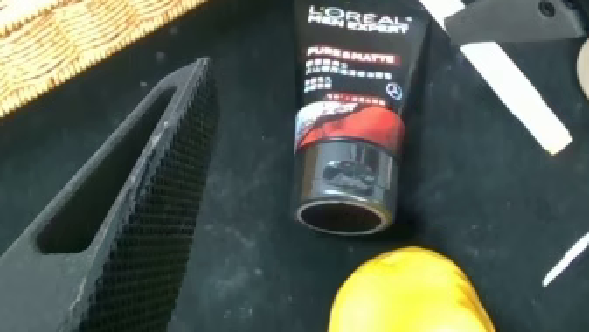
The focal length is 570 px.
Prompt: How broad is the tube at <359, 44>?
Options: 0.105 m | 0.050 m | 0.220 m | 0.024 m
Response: 0.050 m

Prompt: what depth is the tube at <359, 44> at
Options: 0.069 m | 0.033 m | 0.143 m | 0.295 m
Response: 0.295 m

